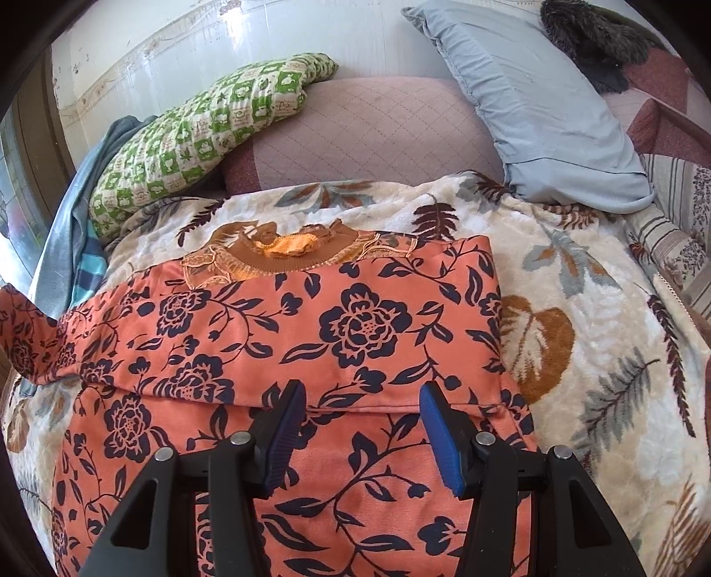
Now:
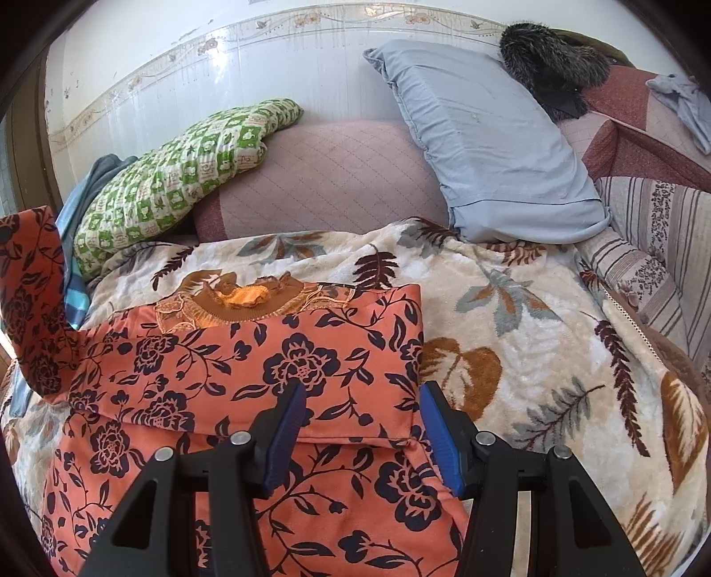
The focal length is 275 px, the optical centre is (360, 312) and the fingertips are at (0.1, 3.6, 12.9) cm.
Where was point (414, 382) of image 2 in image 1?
[498, 341]
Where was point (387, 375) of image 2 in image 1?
[469, 332]
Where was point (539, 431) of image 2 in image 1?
[611, 401]
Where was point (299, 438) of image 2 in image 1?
[370, 408]
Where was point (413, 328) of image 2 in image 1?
[491, 281]
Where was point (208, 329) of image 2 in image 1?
[247, 282]
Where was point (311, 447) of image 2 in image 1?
[384, 418]
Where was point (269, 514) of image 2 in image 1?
[334, 504]
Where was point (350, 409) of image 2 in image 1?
[431, 371]
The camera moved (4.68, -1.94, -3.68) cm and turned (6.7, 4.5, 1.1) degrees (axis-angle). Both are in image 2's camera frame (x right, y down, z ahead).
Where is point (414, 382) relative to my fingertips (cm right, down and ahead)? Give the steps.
In image 1: (498, 341)
Lens distortion: too large to triangulate
Estimated depth ≈ 24.3 cm
Right of the camera ≈ 4.9 cm
Down from the camera ≈ 6.4 cm
From the fingertips = (right, down, depth) - fingertips = (4.9, 6.4, 24.3) - (0.1, 3.6, 12.9) = (4.8, 2.8, 11.4) cm
Between the fingers? no
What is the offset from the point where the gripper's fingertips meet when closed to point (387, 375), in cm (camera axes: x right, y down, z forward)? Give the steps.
In image 1: (469, 332)
Lens distortion: too large to triangulate
Estimated depth ≈ 25.1 cm
Right of the camera ≈ 2.5 cm
Down from the camera ≈ 5.9 cm
From the fingertips = (right, down, depth) - fingertips = (2.5, 5.9, 25.1) - (0.1, 3.6, 12.9) = (2.4, 2.3, 12.2) cm
Between the fingers? no
